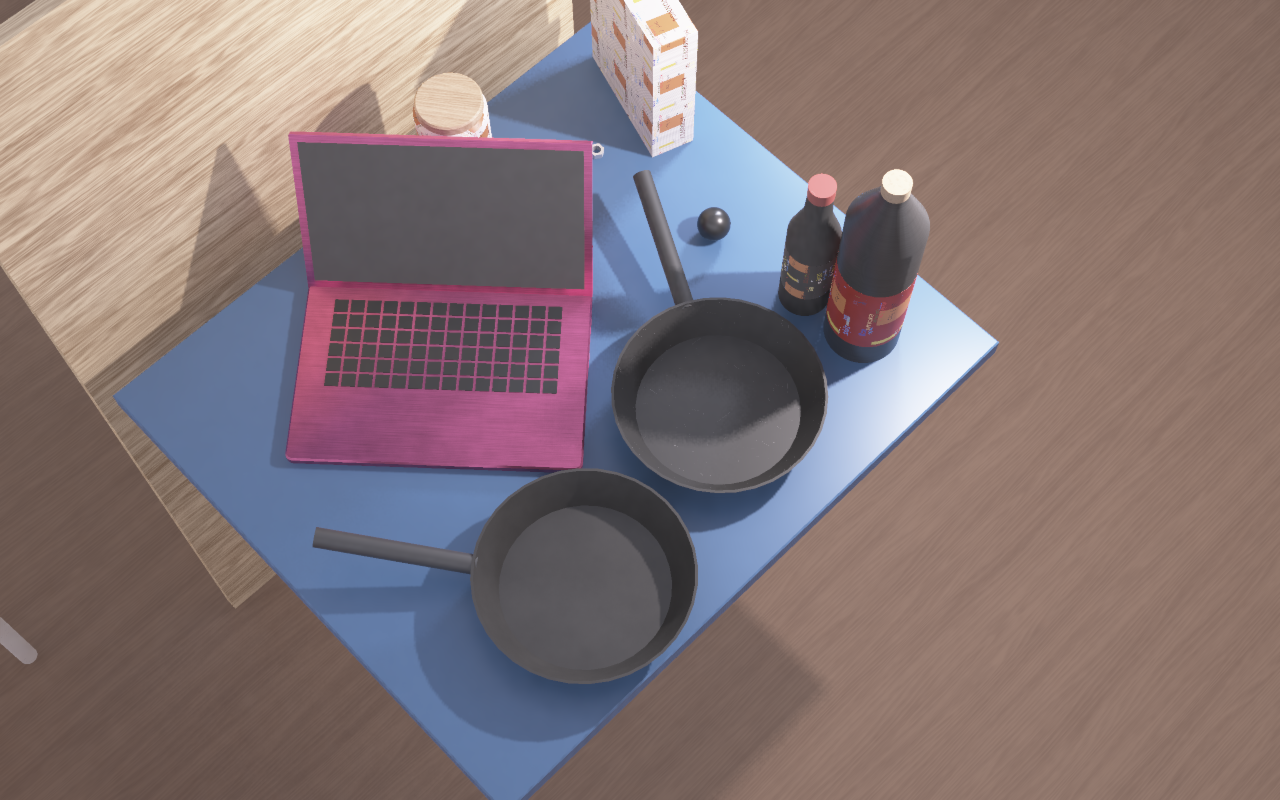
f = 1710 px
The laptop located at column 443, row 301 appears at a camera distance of 6.5 feet.
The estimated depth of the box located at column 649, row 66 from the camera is 6.3 feet.
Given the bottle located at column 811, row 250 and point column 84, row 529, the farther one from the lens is point column 84, row 529.
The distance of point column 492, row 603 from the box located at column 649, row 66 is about 2.0 feet.
